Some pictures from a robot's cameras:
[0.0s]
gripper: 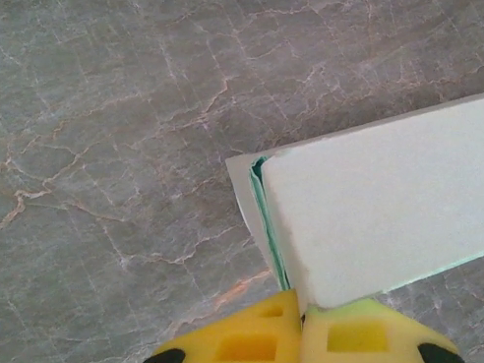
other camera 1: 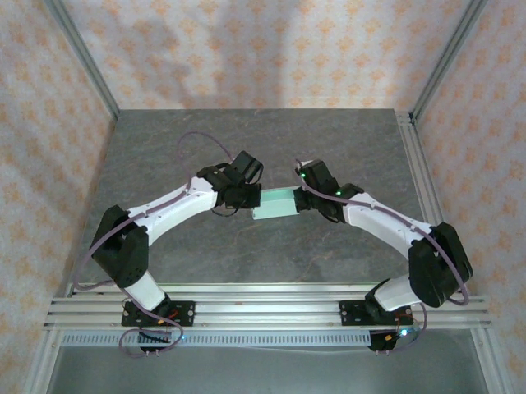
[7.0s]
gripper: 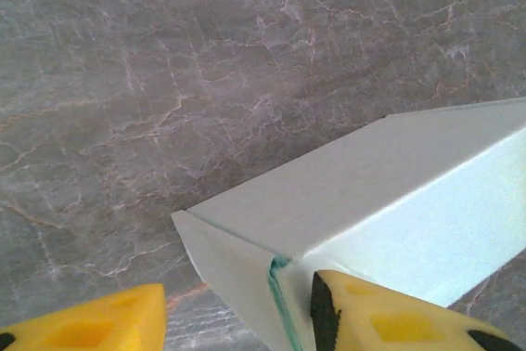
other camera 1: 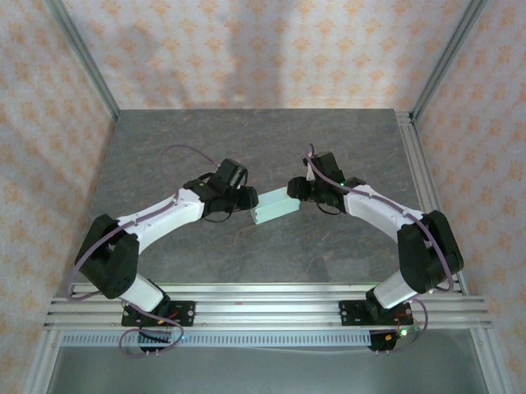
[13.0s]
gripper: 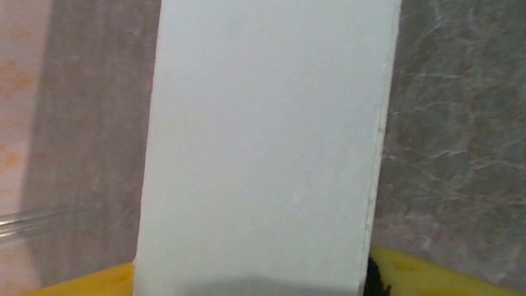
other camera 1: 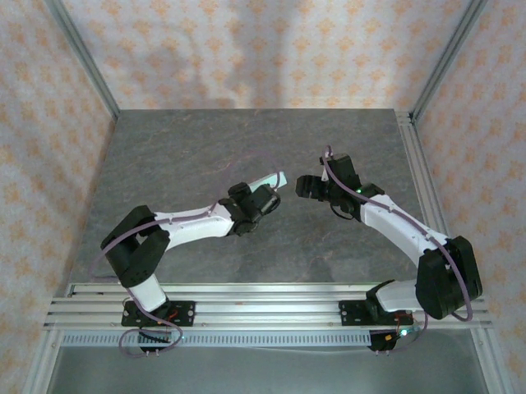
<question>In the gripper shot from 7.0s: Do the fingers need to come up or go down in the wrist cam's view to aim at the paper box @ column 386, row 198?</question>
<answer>up</answer>
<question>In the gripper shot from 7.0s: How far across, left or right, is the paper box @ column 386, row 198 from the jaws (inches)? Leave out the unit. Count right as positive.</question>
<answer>1.8</answer>
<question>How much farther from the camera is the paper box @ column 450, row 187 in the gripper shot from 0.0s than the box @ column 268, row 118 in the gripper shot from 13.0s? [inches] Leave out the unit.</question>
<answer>1.4</answer>
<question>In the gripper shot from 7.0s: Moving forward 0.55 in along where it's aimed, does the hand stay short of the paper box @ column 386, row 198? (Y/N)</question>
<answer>Y</answer>
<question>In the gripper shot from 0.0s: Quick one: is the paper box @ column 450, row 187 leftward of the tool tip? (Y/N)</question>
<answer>N</answer>
